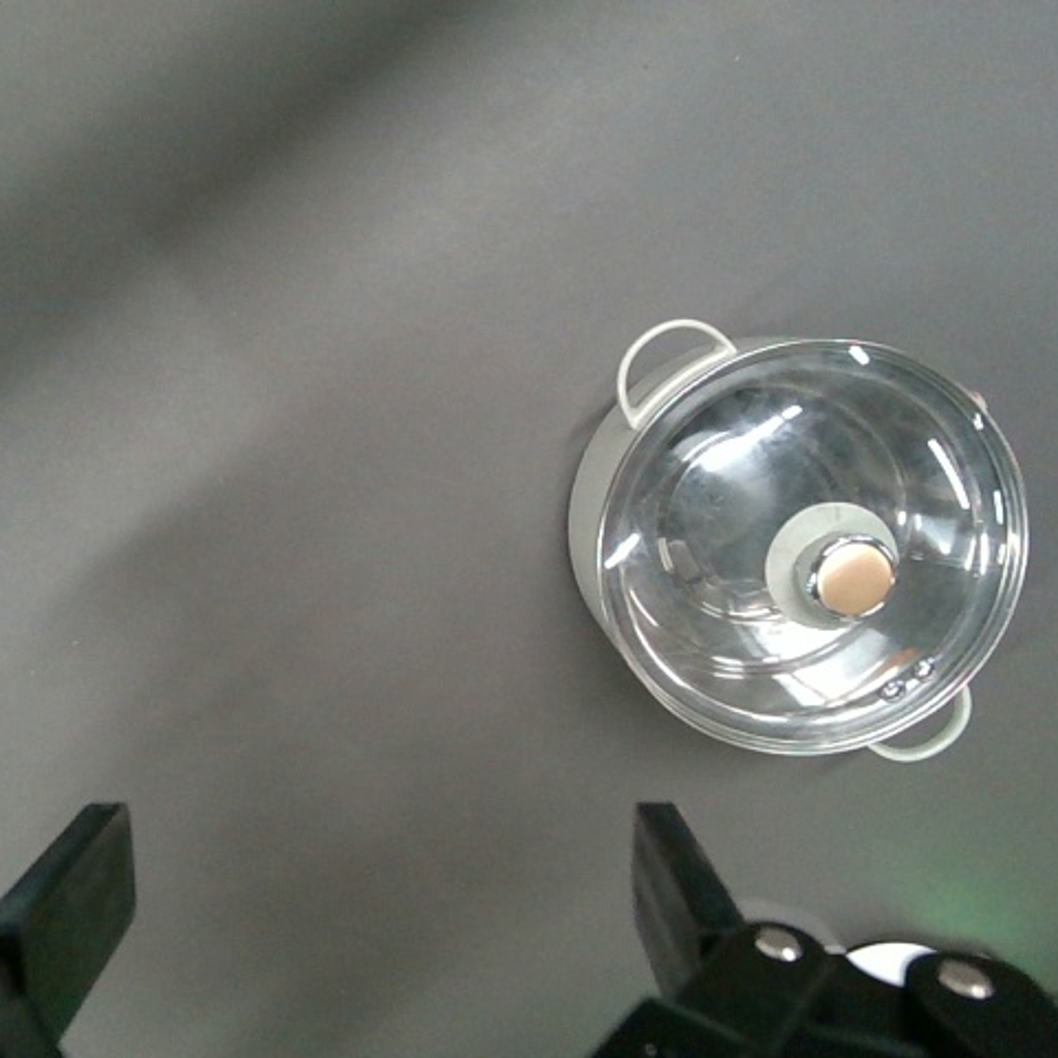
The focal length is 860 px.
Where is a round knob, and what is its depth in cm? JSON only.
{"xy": [854, 571], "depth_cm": 42.1}
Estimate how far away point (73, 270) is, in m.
0.598
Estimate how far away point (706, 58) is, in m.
0.557
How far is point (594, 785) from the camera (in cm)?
64.9
